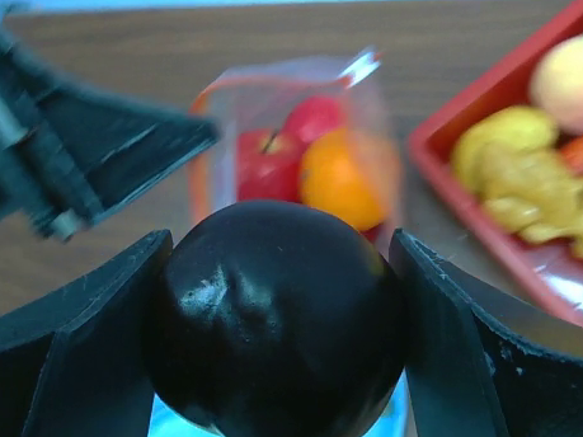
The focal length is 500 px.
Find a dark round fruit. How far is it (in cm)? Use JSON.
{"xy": [274, 310], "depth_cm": 10.4}
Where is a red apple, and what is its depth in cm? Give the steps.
Location: (318, 116)
Edge pixels: (289, 132), (340, 103)
Size in pixels = sqrt((340 - 289)^2 + (132 - 103)^2) = 59 px
Real size ≈ 5.3 cm
Depth = focal length * real size / size in pixels = 500 * 5.3 / 59 = 44.9 cm
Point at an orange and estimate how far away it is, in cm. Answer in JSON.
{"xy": [337, 187], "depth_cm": 34.7}
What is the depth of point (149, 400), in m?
0.118
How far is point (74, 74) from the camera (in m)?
0.647
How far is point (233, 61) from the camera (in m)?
0.574
